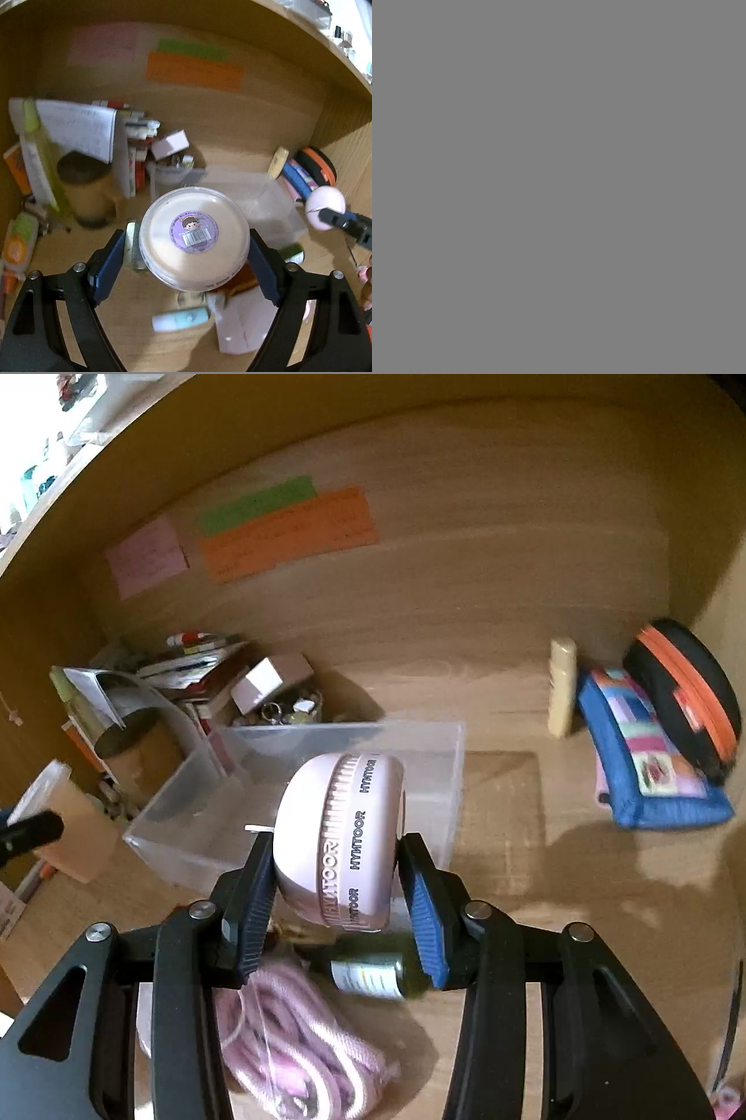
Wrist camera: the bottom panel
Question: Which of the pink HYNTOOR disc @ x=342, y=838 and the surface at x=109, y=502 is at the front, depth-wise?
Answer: The pink HYNTOOR disc @ x=342, y=838 sits closer.

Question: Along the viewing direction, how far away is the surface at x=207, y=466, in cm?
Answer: That's 26.2 cm.

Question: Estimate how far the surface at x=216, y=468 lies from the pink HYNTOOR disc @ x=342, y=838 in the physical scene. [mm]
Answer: Around 405 mm, point to point.

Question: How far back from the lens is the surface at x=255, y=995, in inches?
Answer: The surface at x=255, y=995 sits about 6.3 in away.

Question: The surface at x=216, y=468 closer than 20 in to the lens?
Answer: Yes.

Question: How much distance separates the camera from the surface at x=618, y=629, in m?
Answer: Maybe 0.295 m.

